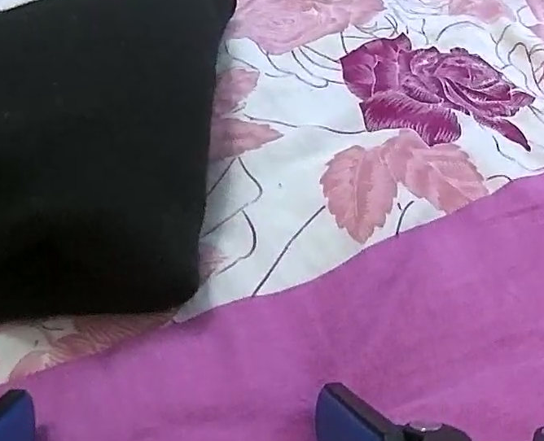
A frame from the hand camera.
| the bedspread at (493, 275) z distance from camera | 7.2 in. |
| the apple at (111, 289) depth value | No apple in this image. |
